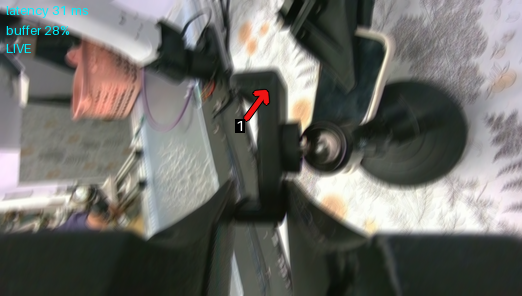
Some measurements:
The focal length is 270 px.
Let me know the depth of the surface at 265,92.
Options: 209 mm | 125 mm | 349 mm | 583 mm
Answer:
125 mm
